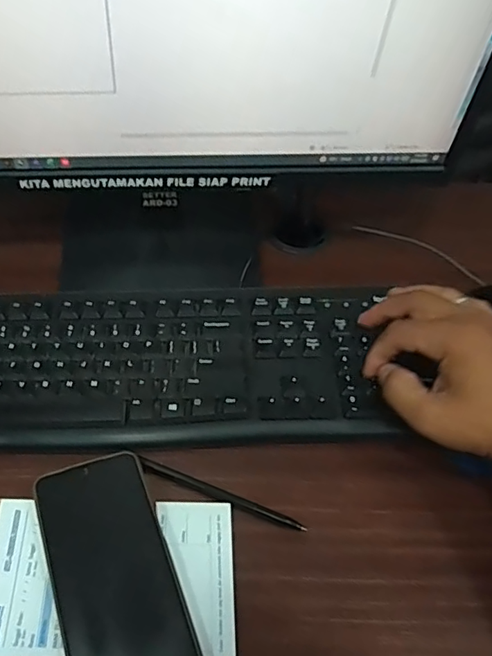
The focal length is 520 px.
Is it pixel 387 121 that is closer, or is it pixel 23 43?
pixel 23 43

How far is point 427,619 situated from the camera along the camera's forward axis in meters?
0.32

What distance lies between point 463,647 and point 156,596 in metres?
0.19

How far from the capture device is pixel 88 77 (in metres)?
0.41

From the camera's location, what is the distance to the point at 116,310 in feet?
1.48

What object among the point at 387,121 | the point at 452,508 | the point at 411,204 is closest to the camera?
the point at 452,508

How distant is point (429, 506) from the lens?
0.37 meters

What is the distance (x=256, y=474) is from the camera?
380 millimetres

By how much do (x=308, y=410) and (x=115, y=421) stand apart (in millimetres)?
147

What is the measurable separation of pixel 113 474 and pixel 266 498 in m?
0.11

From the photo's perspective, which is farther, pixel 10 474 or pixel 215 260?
pixel 215 260

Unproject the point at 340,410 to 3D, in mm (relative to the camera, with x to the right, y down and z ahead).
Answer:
(69, 65, 403)

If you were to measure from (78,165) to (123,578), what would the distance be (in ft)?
1.10

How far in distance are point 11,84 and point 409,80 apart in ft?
0.97

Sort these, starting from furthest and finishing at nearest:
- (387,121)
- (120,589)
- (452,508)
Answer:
(387,121) → (452,508) → (120,589)

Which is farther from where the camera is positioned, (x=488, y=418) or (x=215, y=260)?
(x=215, y=260)

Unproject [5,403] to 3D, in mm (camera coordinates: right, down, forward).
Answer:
(-187, 59, 382)

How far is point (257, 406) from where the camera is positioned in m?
0.40

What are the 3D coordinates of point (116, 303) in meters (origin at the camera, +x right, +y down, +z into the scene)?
(-0.114, -0.019, 0.455)

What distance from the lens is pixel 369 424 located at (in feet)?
1.30

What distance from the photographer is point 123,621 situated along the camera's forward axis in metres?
0.29

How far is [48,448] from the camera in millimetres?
368

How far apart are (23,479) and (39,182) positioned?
257 mm
